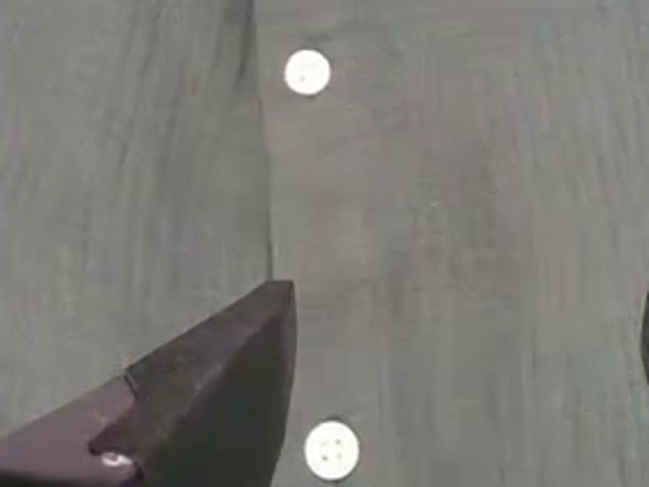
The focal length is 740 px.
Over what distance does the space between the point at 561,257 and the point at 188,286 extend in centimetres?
8.9

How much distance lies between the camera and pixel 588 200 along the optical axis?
0.569 ft

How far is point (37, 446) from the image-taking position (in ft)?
0.209

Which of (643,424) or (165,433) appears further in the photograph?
(643,424)

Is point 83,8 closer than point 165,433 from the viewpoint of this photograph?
No

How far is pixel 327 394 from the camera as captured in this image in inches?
6.43

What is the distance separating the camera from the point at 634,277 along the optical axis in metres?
0.167

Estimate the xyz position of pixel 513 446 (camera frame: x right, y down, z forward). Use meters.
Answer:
(0.040, 0.043, 0.159)

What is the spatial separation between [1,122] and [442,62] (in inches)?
4.63

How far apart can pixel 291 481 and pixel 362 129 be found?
84 mm

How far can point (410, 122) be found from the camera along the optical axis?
184mm

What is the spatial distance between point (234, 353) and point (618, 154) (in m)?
0.131

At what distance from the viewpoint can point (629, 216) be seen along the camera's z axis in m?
0.172

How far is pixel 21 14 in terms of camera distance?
0.693ft

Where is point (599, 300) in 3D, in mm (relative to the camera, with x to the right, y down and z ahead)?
(63, 13, 166)

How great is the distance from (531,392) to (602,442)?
0.060 ft

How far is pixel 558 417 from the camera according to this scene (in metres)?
0.160

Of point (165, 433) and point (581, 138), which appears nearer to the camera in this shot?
point (165, 433)

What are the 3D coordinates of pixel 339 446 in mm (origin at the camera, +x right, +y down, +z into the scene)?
(4, 43, 160)

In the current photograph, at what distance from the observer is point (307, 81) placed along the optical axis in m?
0.189

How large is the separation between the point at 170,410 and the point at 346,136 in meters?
0.124
